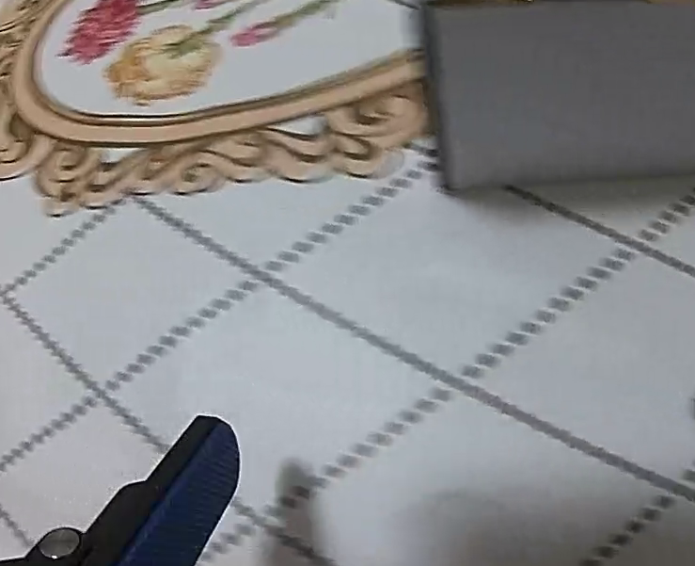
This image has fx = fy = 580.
Input: What depth does the camera see pixel 13,53 at?
Output: 24.6 cm.
Input: Give the 3D distance separating pixel 62,220 and pixel 609,131.
Output: 18.1 cm.
Input: In this picture, how far from the camera is pixel 62,220?
Output: 19.1 cm.
Input: Can you tell how much farther the camera is from pixel 272,297 than from pixel 91,551?
Output: 8.6 cm.
Input: Report the depth value at pixel 367,357.
Output: 14.9 cm.
Input: Looking at this photo, what's the depth of pixel 374,358?
Output: 14.8 cm.
Input: Along the viewing direction, how far away is pixel 609,131?
Output: 13.1 cm.
